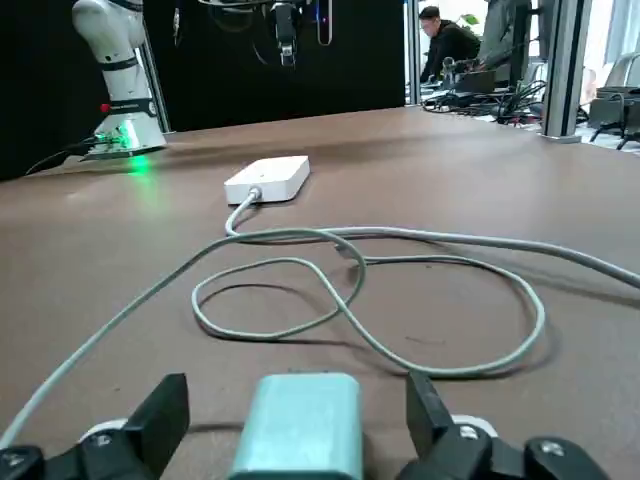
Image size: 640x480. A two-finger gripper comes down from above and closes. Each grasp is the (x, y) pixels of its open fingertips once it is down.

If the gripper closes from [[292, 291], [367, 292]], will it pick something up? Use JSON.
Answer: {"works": true}

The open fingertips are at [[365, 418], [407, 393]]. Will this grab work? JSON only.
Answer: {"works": false, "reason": "misses"}

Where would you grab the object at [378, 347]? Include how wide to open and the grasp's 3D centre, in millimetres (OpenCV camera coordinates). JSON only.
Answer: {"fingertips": [[327, 334], [368, 317]], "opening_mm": 27, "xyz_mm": [15, 47, 217]}

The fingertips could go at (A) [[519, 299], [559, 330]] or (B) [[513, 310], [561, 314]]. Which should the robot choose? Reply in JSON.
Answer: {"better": "B", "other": "slips"}

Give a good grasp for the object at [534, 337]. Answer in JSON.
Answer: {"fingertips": [[511, 311], [565, 317]]}

